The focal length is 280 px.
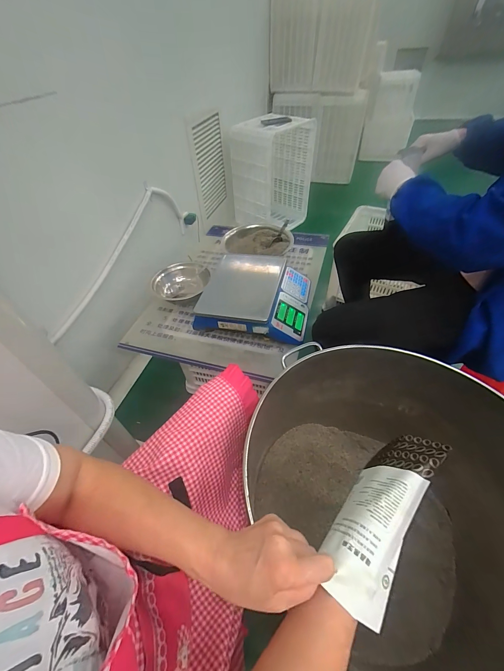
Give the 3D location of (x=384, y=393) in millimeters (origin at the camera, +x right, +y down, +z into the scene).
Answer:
(336, 150, 720)

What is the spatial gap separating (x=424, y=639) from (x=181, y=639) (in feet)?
1.854

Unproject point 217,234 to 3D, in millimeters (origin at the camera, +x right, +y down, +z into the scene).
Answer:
(-169, -486, 1369)

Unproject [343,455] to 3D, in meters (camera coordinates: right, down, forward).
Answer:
(0.289, 0.387, 0.890)

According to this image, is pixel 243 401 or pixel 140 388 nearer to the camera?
pixel 243 401

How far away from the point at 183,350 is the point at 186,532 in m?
0.595

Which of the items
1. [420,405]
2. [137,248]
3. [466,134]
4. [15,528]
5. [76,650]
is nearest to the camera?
[76,650]

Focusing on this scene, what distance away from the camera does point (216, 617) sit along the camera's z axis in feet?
1.375

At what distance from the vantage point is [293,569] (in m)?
0.252

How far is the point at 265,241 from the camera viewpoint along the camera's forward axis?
1070 mm

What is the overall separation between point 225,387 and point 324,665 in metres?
0.394

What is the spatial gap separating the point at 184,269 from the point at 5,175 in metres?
0.651

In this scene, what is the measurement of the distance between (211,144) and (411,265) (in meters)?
1.389

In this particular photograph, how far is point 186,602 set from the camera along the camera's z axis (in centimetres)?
38.1

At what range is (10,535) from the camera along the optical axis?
0.195 metres

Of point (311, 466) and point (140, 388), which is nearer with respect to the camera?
point (311, 466)

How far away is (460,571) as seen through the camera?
0.658m

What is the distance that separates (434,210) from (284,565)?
62.3 cm

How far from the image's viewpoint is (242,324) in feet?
2.622

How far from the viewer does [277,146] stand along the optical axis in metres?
2.014

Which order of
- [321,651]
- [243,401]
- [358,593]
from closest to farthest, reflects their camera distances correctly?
[321,651] → [358,593] → [243,401]

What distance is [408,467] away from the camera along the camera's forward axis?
341mm
